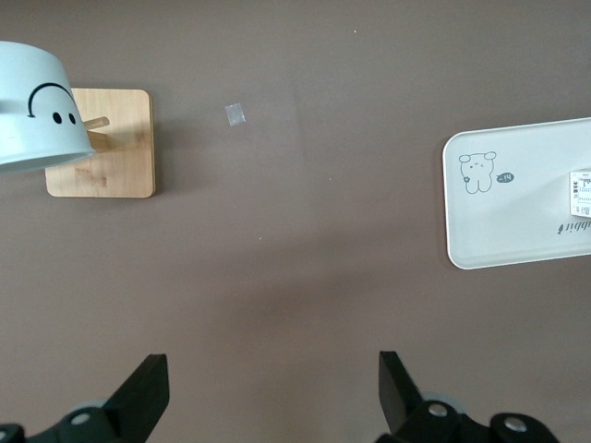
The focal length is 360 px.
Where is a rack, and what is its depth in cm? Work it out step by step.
Position in the image: (115, 157)
Edges: (100, 89), (100, 197)
Apparent span = 197 − 89 = 108 px
Real span ≈ 16.3 cm
Distance = focal length × real span / apparent span = 360 × 16.3 / 108 = 54.3 cm
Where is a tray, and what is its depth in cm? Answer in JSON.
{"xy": [508, 212], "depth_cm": 57.4}
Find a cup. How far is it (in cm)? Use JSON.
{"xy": [32, 107], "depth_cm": 27.3}
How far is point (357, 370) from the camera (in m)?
0.614
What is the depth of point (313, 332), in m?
0.601
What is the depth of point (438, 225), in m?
0.578
